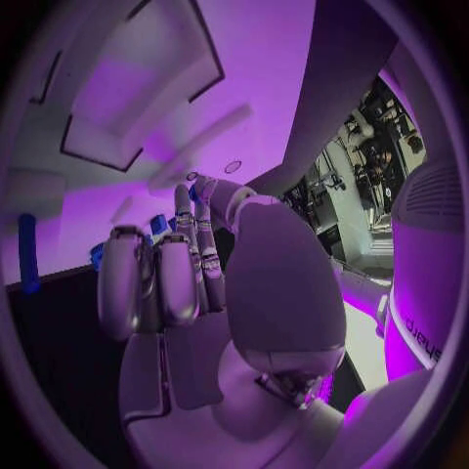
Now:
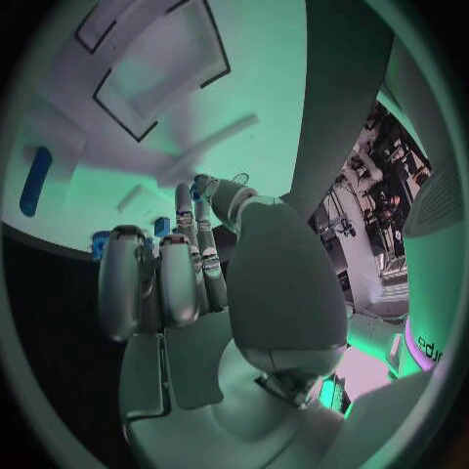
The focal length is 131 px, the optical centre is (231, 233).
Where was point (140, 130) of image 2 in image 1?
[124, 160]
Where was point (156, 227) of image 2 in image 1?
[153, 227]
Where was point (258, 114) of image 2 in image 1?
[252, 105]
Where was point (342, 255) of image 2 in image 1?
[332, 209]
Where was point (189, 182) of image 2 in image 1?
[183, 181]
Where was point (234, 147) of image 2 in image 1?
[226, 141]
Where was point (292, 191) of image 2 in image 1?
[284, 162]
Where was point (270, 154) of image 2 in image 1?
[263, 138]
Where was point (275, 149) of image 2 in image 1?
[268, 132]
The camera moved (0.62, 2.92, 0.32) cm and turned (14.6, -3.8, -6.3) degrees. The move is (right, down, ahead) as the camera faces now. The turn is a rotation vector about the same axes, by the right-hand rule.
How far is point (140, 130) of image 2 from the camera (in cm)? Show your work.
Match in image 1: (124, 160)
Lens distortion: too large to triangulate
Depth ≈ 6.1 cm
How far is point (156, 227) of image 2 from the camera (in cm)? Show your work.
Match in image 1: (153, 227)
Lens distortion: too large to triangulate
Depth ≈ 16.7 cm
